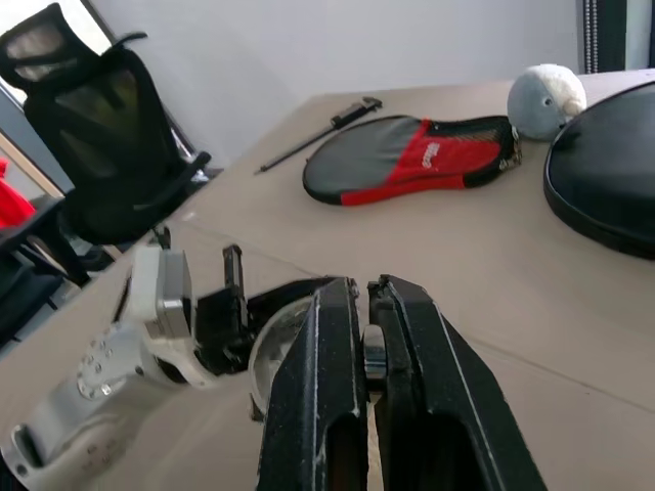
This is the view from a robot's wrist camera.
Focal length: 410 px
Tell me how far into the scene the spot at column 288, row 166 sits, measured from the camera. 653 millimetres
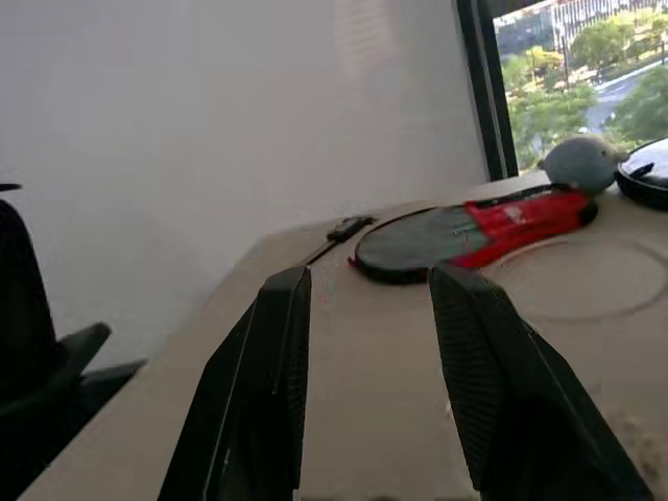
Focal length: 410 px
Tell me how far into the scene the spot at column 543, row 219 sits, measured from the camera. 443 millimetres
